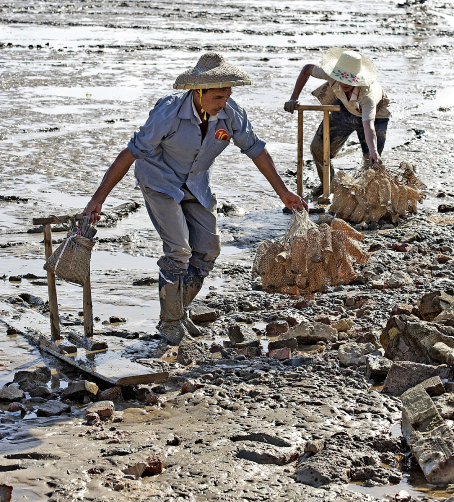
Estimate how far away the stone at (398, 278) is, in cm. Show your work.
Endpoints: (386, 283), (412, 279)
Real size ~ 20.7 cm
Size in pixels = sqrt((412 - 386)**2 + (283 - 279)**2) = 26 px
Focal length ~ 1410 px
Depth = focal length * real size / size in pixels = 1410 * 20.7 / 26 = 1122.6 cm
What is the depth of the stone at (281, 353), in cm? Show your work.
Endpoints: (268, 356), (291, 351)
Real size ~ 14.6 cm
Size in pixels = sqrt((291 - 268)**2 + (356 - 351)**2) = 24 px
Depth = focal length * real size / size in pixels = 1410 * 14.6 / 24 = 857.8 cm
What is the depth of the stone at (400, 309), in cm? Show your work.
Endpoints: (391, 309), (412, 308)
Real size ~ 14.4 cm
Size in pixels = sqrt((412 - 391)**2 + (309 - 308)**2) = 21 px
Depth = focal length * real size / size in pixels = 1410 * 14.4 / 21 = 966.9 cm
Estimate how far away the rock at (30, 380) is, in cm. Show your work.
Endpoints: (13, 378), (48, 379)
Real size ~ 20.2 cm
Size in pixels = sqrt((48 - 13)**2 + (379 - 378)**2) = 35 px
Depth = focal length * real size / size in pixels = 1410 * 20.2 / 35 = 813.8 cm
